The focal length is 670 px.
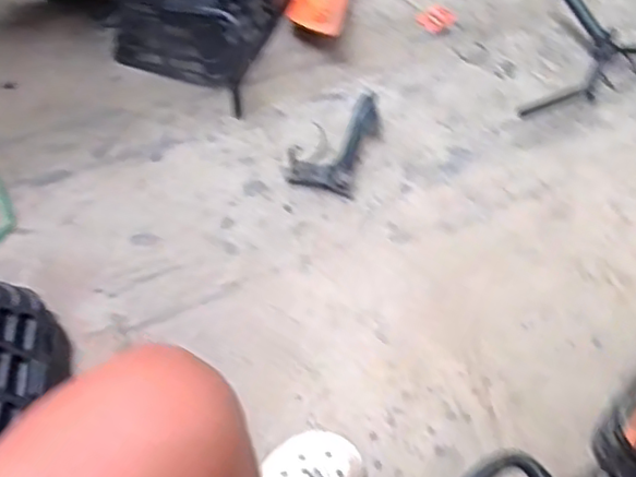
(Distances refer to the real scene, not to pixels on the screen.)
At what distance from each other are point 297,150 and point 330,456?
0.544 metres

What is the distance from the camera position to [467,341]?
0.982 metres

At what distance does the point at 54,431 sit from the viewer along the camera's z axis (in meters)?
0.378

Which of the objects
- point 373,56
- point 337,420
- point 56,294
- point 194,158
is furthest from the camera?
point 373,56

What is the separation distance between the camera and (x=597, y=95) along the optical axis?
4.128ft

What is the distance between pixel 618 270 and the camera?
1010mm

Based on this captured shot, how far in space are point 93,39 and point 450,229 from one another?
0.778 meters

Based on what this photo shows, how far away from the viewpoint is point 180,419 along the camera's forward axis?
401 mm

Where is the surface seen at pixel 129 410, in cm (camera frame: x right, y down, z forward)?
(-10.3, 9.5, 39.2)

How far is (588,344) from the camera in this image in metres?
0.980

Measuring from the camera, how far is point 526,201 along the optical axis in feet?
3.635

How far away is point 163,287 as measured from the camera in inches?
40.15

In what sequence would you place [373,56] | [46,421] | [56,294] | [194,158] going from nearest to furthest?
[46,421], [56,294], [194,158], [373,56]

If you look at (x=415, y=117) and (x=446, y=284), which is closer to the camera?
(x=446, y=284)

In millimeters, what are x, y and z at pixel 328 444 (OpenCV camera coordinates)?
(15, 251, 841)

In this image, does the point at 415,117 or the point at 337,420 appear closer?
the point at 337,420

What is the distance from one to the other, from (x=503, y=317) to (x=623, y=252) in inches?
9.02

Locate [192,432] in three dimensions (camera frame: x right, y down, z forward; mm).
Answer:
(-71, 111, 402)

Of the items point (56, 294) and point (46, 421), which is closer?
point (46, 421)

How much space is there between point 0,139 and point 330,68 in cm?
59.8

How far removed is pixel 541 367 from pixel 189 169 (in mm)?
648

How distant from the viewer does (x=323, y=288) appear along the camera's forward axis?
3.311 feet

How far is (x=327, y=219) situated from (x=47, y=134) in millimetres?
528
